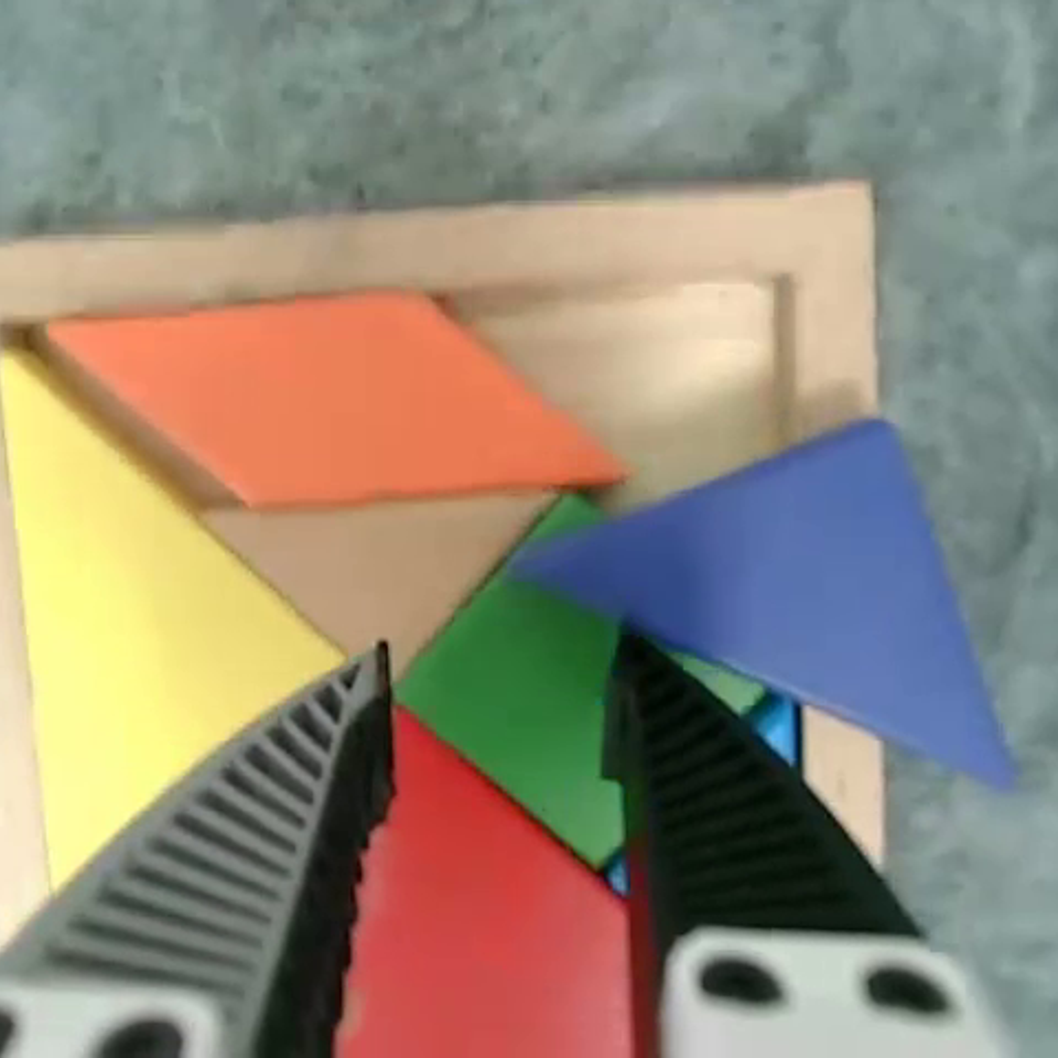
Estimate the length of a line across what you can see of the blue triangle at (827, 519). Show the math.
Actual size ≈ 3.4 cm
Endpoints: (758, 680), (870, 419)
Size in the image = √((870 − 758)² + (680 − 419)²) = 284 px
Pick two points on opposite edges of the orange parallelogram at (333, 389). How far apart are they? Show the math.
Actual size ≈ 2.6 cm
Endpoints: (327, 295), (342, 504)
Size in the image = √((342 − 327)² + (504 − 295)²) = 210 px
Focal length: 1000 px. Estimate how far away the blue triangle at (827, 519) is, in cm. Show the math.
Distance from the camera = focal length × actual size / size in the image = 1000 × 3.4 / 284 = 12.0 cm
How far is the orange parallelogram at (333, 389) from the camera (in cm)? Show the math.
Distance from the camera = focal length × actual size / size in the image = 1000 × 2.6 / 210 = 12.4 cm
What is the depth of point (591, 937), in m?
0.128
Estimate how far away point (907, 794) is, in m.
0.136
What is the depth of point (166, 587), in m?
0.128
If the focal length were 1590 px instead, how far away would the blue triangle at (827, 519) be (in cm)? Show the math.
Distance from the camera = focal length × actual size / size in the image = 1590 × 3.4 / 284 = 19.0 cm
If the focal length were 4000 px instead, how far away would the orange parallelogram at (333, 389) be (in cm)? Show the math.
Distance from the camera = focal length × actual size / size in the image = 4000 × 2.6 / 210 = 49.5 cm
